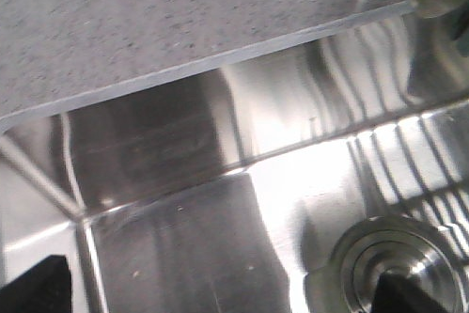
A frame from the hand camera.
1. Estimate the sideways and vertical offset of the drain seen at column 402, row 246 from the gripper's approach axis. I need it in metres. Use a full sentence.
To line the gripper up with the drain seen at column 402, row 246 in its own frame, it should move 0.217 metres right and 0.198 metres down.
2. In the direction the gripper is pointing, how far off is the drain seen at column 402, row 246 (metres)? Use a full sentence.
The approach depth from the fingertips to the drain seen at column 402, row 246 is about 0.316 metres.
